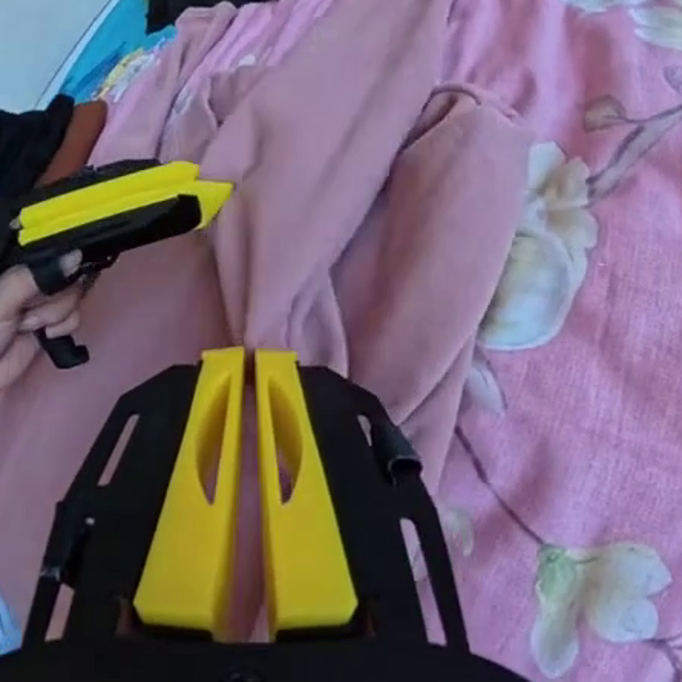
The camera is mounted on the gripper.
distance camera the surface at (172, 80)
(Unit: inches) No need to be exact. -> 21 in
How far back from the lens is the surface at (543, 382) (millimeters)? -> 191 mm
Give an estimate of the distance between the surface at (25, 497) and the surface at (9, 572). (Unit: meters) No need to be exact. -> 0.11 m
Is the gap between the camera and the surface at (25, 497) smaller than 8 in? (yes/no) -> no
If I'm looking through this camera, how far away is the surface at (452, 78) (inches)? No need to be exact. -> 11 in
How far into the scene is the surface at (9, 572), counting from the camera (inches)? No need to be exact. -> 14 in
